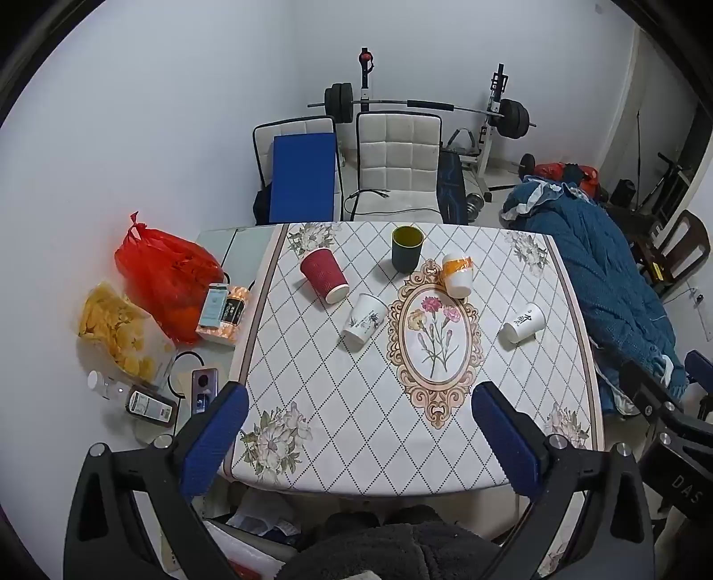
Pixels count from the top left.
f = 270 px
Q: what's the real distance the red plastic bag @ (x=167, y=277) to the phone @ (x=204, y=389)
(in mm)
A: roughly 275 millimeters
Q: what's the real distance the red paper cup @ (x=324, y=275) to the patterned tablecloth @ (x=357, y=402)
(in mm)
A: roughly 282 millimeters
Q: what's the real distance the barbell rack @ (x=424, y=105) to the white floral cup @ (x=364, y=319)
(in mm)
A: roughly 1825 millimeters
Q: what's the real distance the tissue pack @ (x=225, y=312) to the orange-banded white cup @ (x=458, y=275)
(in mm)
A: roughly 544 millimeters
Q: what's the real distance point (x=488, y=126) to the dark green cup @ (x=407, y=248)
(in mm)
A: roughly 1927 millimeters
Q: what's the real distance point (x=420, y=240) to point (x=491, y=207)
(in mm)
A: roughly 1712 millimeters
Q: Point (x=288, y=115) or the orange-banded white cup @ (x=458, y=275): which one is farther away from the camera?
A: point (x=288, y=115)
